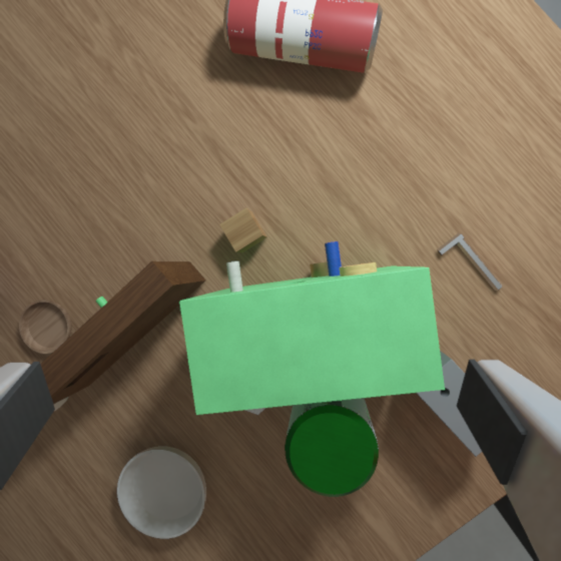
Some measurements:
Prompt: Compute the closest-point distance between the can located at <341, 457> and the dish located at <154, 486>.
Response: approximately 11.5 cm

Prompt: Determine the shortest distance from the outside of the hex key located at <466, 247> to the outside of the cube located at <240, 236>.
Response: approximately 16.3 cm

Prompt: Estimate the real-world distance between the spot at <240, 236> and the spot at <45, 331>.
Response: approximately 24.0 cm

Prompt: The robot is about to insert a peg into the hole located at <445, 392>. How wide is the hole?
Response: approximately 0.8 cm

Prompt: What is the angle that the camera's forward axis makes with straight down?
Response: approximately 7°

